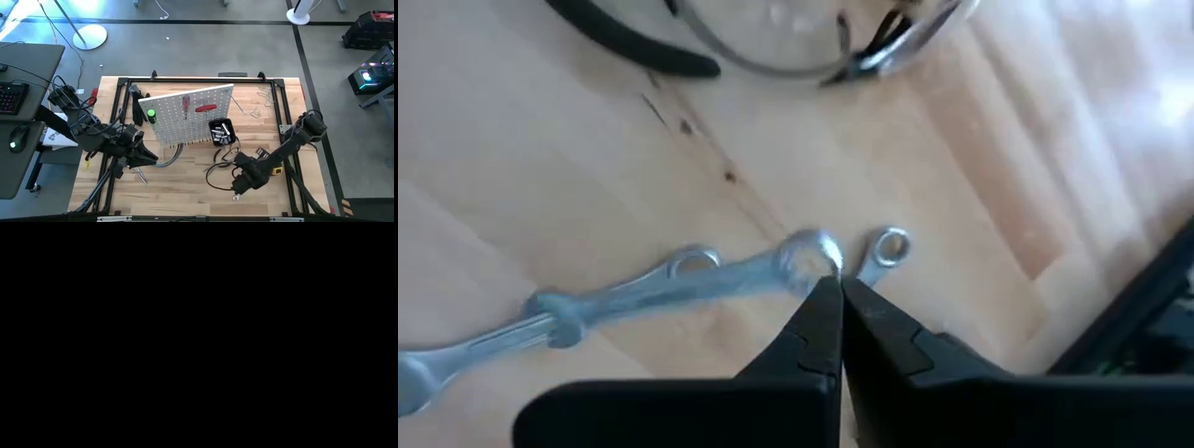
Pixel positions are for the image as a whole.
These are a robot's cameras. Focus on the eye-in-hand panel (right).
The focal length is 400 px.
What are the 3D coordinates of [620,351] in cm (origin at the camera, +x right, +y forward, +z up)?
(-7.8, 16.9, -5.3)

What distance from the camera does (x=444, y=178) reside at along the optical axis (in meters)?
0.139

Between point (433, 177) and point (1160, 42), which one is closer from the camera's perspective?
point (433, 177)

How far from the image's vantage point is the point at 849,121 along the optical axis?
7.10 inches

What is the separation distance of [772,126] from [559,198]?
0.289 feet

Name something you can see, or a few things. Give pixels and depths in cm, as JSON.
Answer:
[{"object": "silver wrench", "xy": [623, 303], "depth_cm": 16.5}]

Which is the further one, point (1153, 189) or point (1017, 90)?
point (1153, 189)

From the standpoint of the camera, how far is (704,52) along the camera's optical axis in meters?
0.156

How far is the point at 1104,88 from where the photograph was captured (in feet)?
0.729

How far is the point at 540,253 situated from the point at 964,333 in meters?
0.213

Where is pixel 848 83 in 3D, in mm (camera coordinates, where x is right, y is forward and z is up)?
(20, 177, 62)

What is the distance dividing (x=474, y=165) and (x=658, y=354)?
0.100m

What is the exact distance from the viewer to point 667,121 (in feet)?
0.516

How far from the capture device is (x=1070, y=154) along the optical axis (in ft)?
0.736

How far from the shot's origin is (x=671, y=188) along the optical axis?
16.3cm

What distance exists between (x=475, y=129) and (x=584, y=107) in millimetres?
36

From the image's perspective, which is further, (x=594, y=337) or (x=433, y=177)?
(x=594, y=337)

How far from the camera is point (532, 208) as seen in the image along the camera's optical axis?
14.9 cm
